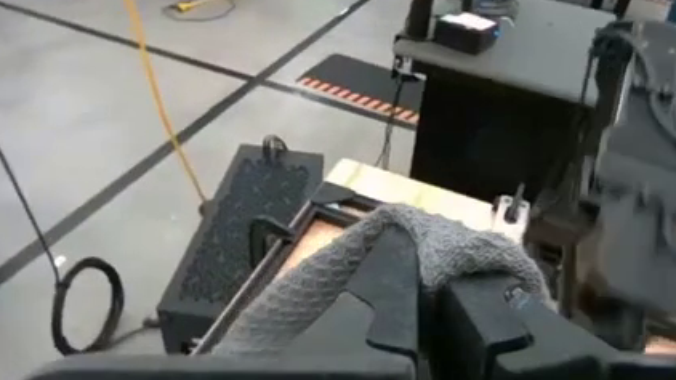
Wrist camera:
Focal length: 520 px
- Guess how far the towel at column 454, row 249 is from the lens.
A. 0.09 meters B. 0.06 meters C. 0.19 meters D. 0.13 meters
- A
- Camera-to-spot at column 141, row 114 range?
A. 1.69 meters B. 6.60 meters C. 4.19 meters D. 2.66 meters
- D
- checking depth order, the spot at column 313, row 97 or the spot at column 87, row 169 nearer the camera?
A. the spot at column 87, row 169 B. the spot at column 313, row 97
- A
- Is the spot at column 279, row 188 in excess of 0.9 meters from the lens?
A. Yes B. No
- A
